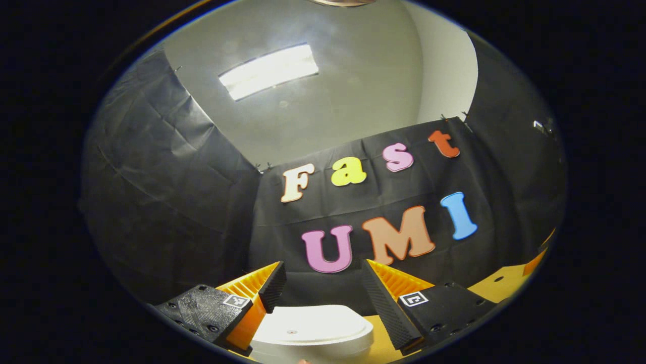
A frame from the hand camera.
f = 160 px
Input: Ranking the surface at column 222, row 207 and the surface at column 356, row 153 by distance from the camera, which comes out farther?
Output: the surface at column 356, row 153
Input: Ranking the surface at column 248, row 164 and the surface at column 455, row 156 by distance from the camera, which comes out farther?
Output: the surface at column 248, row 164
Input: Ranking the surface at column 258, row 152 and the surface at column 416, row 187 by distance from the camera, which comes out farther?
Output: the surface at column 258, row 152
Input: I need to know if the surface at column 360, row 112 is closer than 100 centimeters to the camera. Write 1 for yes and 0 for no.
Output: 0
